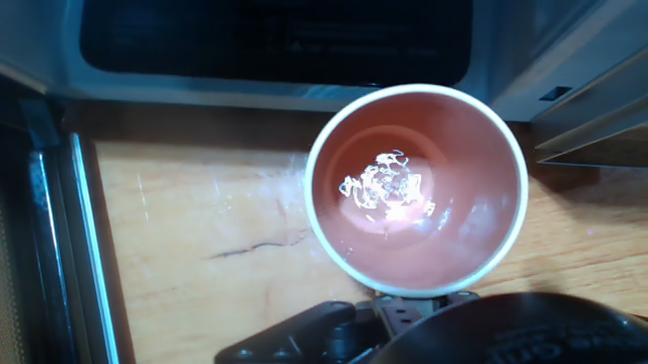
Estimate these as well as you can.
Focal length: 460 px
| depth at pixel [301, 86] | 0.311 m |
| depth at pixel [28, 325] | 0.273 m |
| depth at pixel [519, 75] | 0.249 m |
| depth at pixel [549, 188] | 0.355 m |
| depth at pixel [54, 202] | 0.310 m |
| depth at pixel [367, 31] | 0.314 m |
